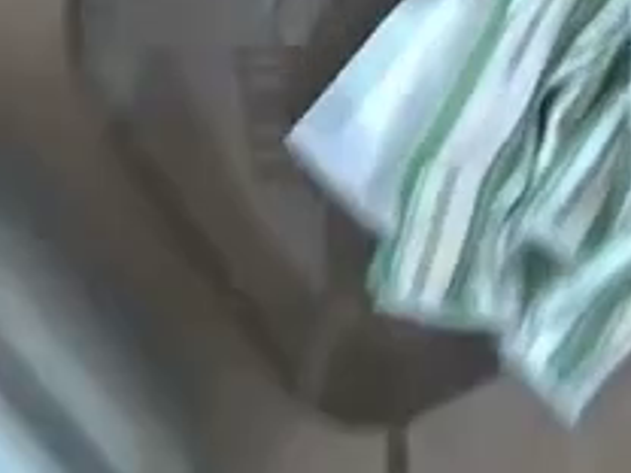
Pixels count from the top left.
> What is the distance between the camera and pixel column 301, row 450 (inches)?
around 9 inches
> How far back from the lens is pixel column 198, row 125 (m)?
around 0.22 metres
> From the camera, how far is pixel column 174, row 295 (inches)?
around 9 inches
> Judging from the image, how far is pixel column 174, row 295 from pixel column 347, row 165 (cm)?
around 5 centimetres
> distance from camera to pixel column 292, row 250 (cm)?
around 22 centimetres
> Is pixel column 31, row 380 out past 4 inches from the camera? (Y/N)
Y
